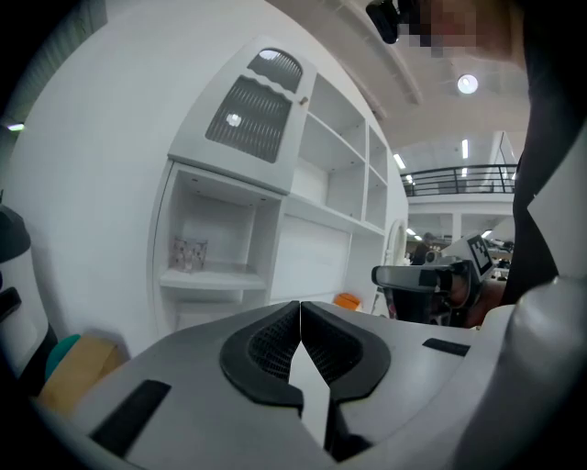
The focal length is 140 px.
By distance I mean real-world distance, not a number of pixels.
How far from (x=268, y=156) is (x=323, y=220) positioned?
418mm

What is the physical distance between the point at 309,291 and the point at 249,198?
2.003 ft

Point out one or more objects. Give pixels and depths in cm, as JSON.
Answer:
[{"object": "cup", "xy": [188, 253], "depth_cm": 29.3}]

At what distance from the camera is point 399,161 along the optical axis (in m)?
2.90

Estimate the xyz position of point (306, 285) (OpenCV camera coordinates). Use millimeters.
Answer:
(60, 284, 757)

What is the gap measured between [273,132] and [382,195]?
0.77 meters

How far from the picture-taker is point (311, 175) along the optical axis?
72.4 cm

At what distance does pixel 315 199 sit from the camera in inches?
29.42

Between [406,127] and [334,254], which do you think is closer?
[334,254]

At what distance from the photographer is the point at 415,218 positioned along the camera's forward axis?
301.3 cm

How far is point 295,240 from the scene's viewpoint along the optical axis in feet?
2.31

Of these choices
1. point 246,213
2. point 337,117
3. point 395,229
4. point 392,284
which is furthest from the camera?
point 395,229

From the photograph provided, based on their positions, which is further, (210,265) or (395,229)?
(395,229)

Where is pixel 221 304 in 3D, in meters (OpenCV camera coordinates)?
(-0.315, 0.294, 0.511)

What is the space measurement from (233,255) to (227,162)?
375 millimetres

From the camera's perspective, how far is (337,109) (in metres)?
0.59

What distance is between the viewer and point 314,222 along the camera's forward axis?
76.7 centimetres

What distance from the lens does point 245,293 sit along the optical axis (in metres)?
0.52
